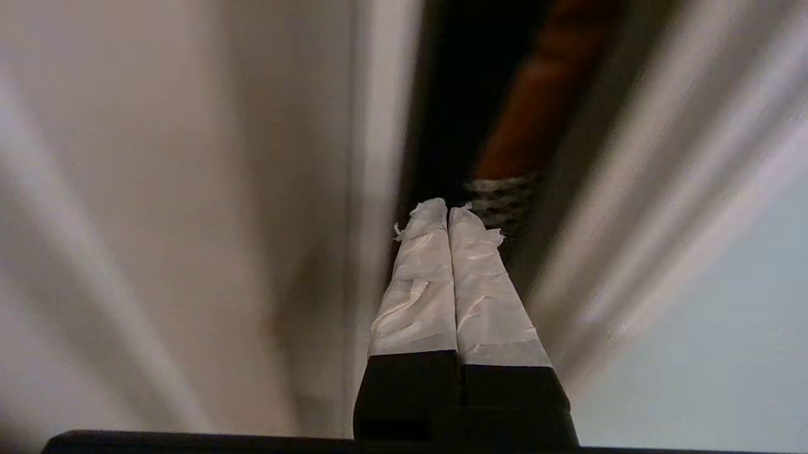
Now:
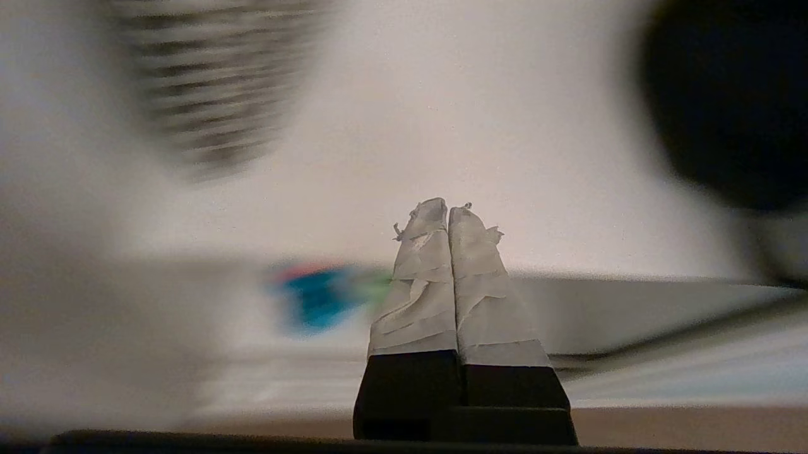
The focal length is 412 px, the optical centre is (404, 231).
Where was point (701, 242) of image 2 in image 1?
out of view
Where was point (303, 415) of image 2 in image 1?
out of view
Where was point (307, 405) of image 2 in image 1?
out of view
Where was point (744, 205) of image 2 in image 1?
out of view
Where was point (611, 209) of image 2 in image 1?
out of view
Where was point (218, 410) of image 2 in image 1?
out of view
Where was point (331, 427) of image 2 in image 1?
out of view
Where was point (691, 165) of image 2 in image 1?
out of view
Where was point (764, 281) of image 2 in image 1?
out of view
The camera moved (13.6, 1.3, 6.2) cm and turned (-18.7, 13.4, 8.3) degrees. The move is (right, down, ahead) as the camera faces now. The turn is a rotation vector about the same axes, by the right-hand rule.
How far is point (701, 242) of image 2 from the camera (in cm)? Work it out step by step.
Match in image 1: out of view, so can't triangulate
Depth: about 49.9 cm
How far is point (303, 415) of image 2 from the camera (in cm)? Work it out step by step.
Match in image 1: out of view, so can't triangulate
Depth: about 73.8 cm
